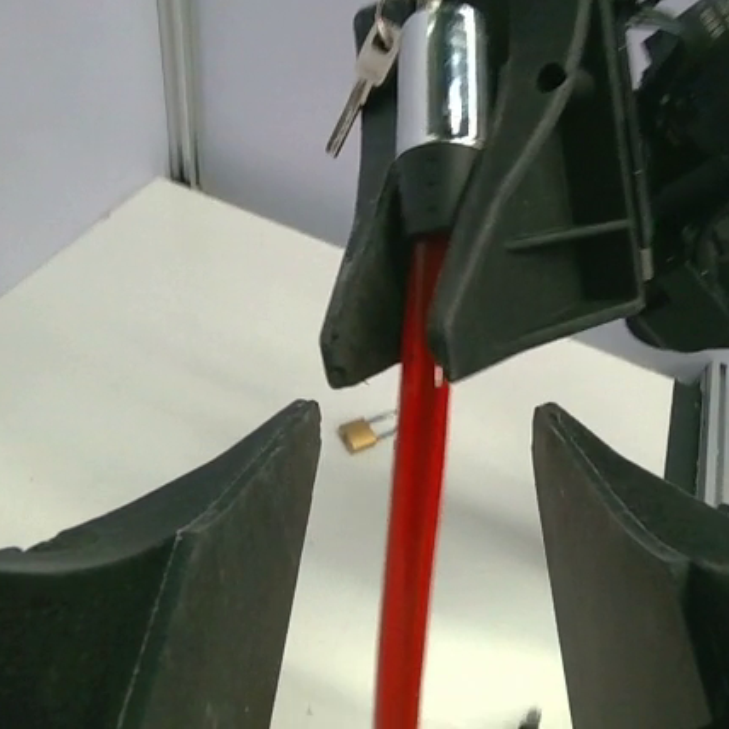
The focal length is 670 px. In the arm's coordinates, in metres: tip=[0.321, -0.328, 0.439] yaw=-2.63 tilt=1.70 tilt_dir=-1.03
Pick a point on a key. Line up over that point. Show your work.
Key: at (375, 60)
Spot straight below the gripper: (421, 412)
Offset right in the picture ≈ -0.023 m
Offset up in the picture ≈ 0.092 m
Picture right, in the arm's axes = (cos(yaw), sin(yaw)) = (cos(-2.63), sin(-2.63)) = (-0.872, -0.490)
Picture up, in the arm's axes = (-sin(yaw), cos(yaw)) = (0.490, -0.872)
Move = offset right * picture right + offset up * picture up = -0.023 * (-0.872, -0.490) + 0.092 * (0.490, -0.872) = (0.065, -0.069) m
Goal = tip + move = (0.321, -0.328) + (0.065, -0.069) = (0.386, -0.397) m
Distance to move = sqrt(0.065^2 + (-0.069)^2) = 0.095 m
Lined up before the move (within 0.02 m)? 0.095 >= 0.02, so no
